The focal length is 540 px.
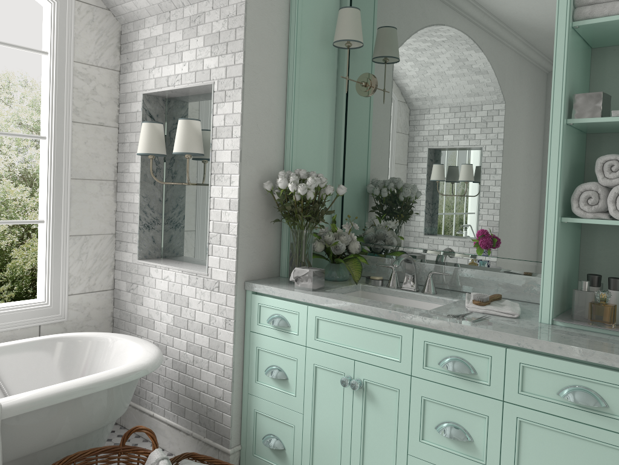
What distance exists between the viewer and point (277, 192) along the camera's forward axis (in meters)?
2.95

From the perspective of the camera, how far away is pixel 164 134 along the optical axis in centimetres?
338

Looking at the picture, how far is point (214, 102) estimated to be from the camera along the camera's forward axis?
3056 millimetres

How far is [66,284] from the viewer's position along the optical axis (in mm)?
3448

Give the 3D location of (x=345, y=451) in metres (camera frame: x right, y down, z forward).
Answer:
(0.17, 1.17, 2.58)

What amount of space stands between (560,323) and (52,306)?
9.56 ft

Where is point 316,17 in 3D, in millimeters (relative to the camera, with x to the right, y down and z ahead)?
(43, -1180, 3284)

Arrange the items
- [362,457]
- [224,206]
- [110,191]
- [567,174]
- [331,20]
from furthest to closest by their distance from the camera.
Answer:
1. [110,191]
2. [331,20]
3. [224,206]
4. [362,457]
5. [567,174]

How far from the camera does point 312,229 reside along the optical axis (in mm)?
3004

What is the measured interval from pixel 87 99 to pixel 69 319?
4.70 feet

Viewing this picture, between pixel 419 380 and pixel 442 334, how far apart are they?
0.24m

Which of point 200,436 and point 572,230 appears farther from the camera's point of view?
point 200,436

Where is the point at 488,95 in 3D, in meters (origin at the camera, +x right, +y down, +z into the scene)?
(0.96, -0.61, 2.87)

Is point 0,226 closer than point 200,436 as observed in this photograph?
No

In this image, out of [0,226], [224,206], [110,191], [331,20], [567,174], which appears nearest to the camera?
[567,174]

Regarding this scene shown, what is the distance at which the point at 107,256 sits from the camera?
12.0ft

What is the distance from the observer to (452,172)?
118 inches

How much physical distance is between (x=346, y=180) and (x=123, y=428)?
2262 millimetres

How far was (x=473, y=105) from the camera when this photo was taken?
2.92 metres

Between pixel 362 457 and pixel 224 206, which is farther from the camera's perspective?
pixel 224 206

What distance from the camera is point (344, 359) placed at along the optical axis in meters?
2.58

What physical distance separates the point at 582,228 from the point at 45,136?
3098mm

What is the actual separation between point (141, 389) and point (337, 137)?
2080mm
